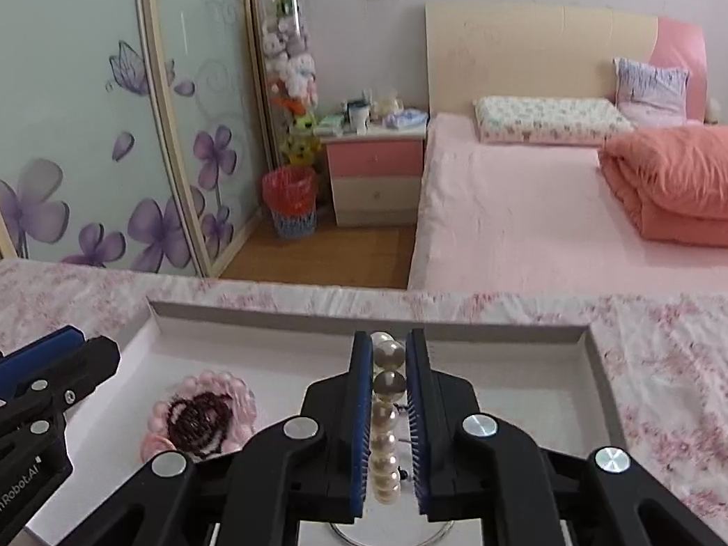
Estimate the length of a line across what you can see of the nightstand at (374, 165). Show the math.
Physical size: about 46.9 cm
Edge pixels: (373, 125), (376, 225)
Size in pixels = sqrt((376 - 373)^2 + (225 - 125)^2) = 100 px
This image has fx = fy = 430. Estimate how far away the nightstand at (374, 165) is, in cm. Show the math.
Depth = focal length * physical size / size in pixels = 430 * 46.9 / 100 = 201.7 cm
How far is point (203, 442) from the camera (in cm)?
21.4
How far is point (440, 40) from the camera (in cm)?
187.6
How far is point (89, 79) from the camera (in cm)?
100.1
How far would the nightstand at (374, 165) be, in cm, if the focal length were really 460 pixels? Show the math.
Depth = focal length * physical size / size in pixels = 460 * 46.9 / 100 = 215.7 cm
